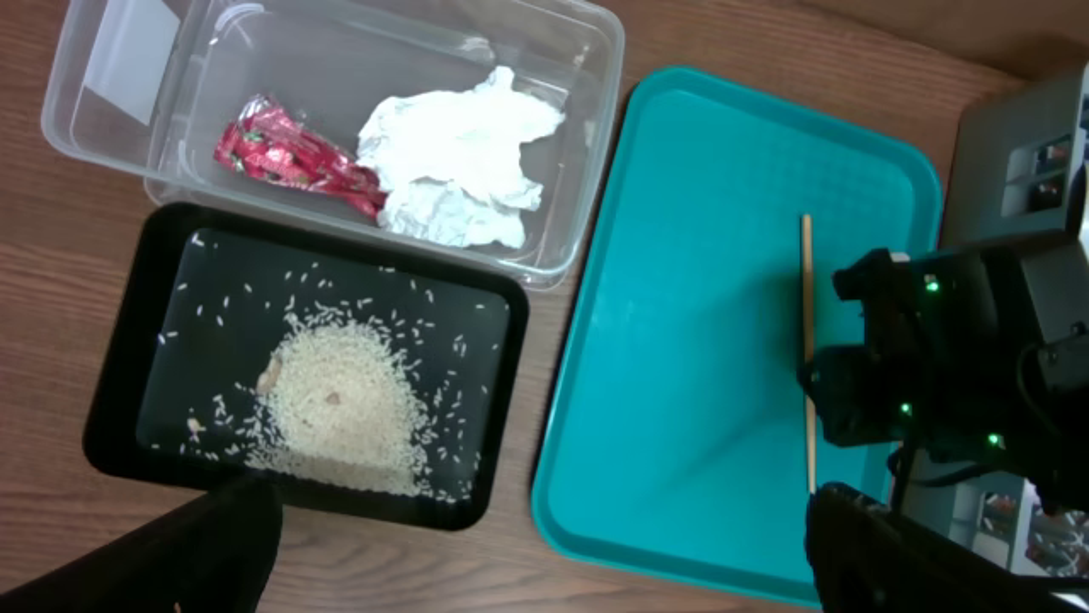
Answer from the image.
Question: camera fixed. does the black tray at pixel column 167, row 368 move left or right to get centred horizontally?
Answer: Right

Question: Toward the teal tray at pixel column 671, row 496 in the image: is the black tray at pixel column 167, row 368 moved up or down?
Answer: Down

Question: Is the black tray at pixel column 167, row 368 narrow enough to grasp if the fingers open to 30 centimeters? True or false?
Answer: True

Question: Horizontally in the photo, is the path from the black tray at pixel column 167, row 368 to the teal tray at pixel column 671, row 496 to the right or to the left?
Answer: Right

